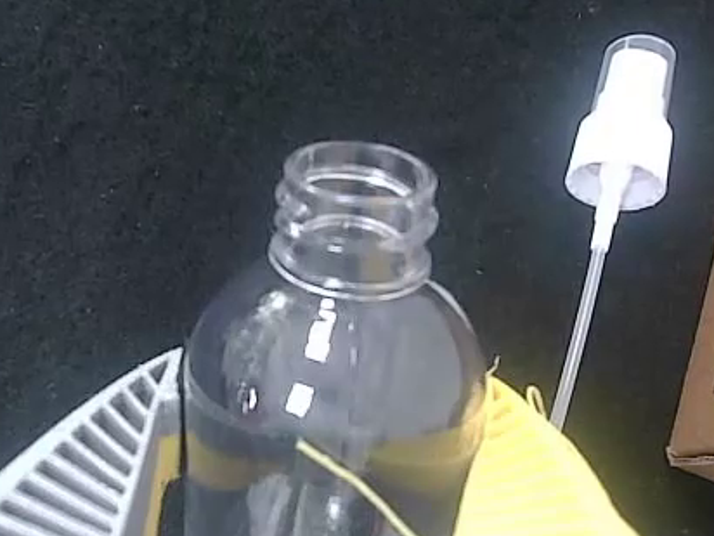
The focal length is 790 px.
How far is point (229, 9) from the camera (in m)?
0.216
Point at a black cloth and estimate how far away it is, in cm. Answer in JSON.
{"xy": [42, 73], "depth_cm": 20.8}
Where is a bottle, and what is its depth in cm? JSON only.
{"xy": [331, 347], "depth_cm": 10.1}
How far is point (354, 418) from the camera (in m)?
0.099
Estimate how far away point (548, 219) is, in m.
0.203
